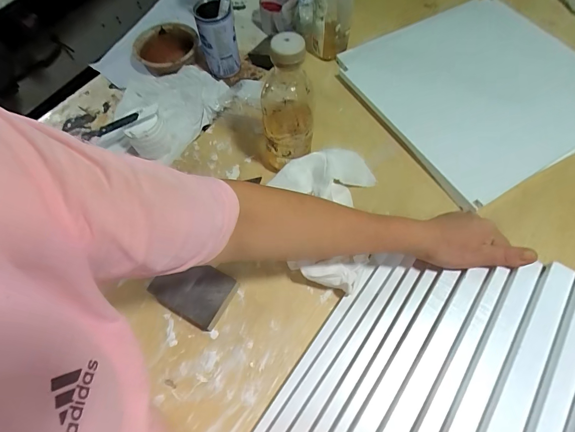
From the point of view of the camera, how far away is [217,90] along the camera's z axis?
676 millimetres

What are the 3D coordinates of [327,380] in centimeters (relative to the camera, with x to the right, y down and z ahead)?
(4.6, 19.0, 39.1)

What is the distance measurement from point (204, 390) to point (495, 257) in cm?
37.2

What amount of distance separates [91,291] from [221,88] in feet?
1.79

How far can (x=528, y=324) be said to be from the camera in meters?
0.33

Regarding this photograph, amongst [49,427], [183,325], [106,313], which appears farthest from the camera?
[183,325]

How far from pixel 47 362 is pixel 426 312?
348 mm

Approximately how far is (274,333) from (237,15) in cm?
77.0

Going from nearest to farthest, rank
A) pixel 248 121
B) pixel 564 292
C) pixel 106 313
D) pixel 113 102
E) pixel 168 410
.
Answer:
1. pixel 106 313
2. pixel 564 292
3. pixel 168 410
4. pixel 248 121
5. pixel 113 102

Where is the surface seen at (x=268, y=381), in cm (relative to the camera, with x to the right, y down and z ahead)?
(-2.3, 20.3, 41.5)

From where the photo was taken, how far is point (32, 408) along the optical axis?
0.604 ft

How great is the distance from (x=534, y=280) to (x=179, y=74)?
70.5 centimetres

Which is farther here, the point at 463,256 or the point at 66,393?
the point at 463,256

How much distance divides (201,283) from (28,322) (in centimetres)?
27.9

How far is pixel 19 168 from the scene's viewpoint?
181 millimetres

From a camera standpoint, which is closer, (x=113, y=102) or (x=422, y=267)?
(x=422, y=267)

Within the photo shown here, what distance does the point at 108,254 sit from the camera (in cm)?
22.3

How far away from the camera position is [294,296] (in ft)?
1.52

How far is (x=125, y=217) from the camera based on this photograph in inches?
8.85

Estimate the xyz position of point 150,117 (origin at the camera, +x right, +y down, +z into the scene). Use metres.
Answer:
(-0.231, -0.164, 0.568)

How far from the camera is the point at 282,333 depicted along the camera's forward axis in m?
0.44

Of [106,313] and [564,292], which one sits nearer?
[106,313]

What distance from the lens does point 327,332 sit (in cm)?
42.6
